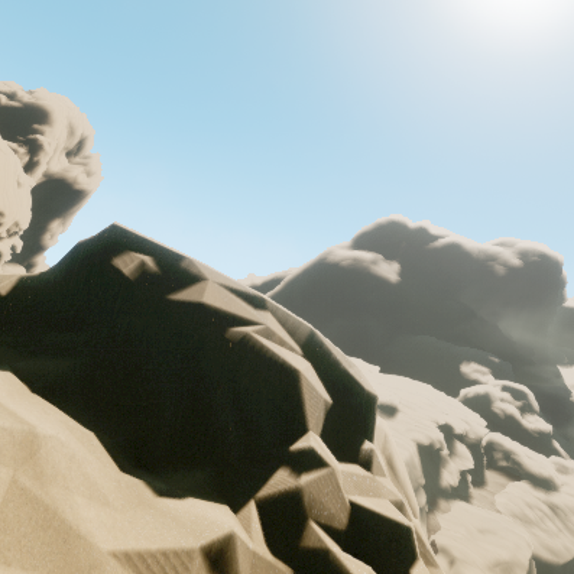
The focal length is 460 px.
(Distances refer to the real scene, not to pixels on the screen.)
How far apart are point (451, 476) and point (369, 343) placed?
31.9m

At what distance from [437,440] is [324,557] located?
1379 inches

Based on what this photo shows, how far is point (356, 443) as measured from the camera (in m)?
4.86

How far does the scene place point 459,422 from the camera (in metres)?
41.7

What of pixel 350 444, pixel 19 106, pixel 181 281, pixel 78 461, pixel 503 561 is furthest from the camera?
pixel 19 106

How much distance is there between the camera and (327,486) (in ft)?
13.1

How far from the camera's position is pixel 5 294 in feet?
12.7

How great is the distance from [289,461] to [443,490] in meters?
35.3

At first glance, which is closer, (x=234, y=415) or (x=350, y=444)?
(x=234, y=415)

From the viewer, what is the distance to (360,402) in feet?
16.8

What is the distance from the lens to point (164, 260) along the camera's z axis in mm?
4558

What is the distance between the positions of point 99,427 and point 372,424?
2967 mm

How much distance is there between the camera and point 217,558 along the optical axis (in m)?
2.94

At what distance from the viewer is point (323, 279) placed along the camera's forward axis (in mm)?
75223

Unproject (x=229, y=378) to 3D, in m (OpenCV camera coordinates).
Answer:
(-0.54, 0.80, 4.18)

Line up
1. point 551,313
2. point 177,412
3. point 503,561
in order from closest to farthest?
point 177,412
point 503,561
point 551,313

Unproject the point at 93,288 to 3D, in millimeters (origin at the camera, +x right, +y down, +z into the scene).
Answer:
(-1794, 10, 4091)

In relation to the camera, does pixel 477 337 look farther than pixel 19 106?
Yes

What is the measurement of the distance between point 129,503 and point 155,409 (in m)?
0.91

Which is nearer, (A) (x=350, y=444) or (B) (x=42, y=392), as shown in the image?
(B) (x=42, y=392)

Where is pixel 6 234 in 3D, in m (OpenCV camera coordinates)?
(-28.71, -5.29, 43.78)

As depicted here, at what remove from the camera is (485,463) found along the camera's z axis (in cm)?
4191

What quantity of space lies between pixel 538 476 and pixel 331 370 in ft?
141
